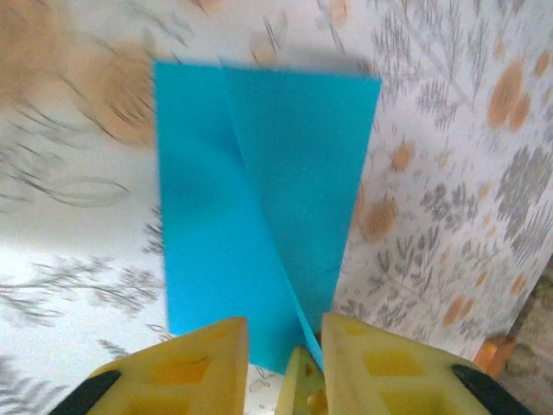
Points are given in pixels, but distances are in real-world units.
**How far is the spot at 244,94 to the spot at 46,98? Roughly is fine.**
2 inches.

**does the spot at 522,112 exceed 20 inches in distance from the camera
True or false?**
False.

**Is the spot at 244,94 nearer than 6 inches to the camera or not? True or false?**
True.

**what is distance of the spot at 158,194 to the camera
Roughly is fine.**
4 inches.

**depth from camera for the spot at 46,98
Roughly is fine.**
3 inches.

